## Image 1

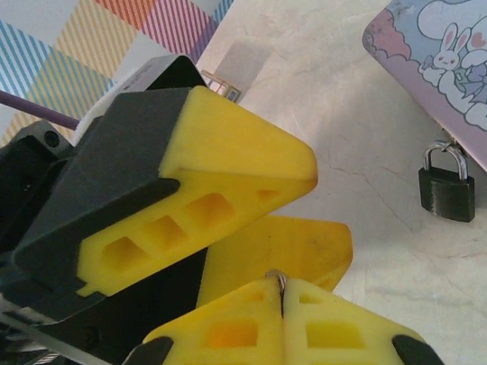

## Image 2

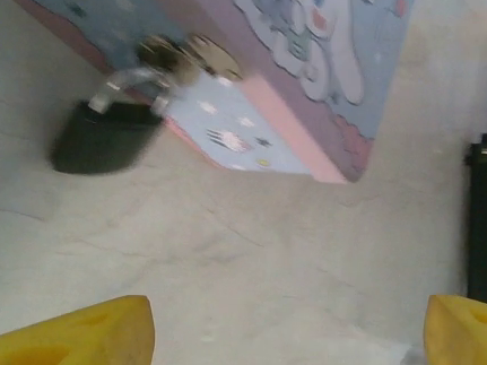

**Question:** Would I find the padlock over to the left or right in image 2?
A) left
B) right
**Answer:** A

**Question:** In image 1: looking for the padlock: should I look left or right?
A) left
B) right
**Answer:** B

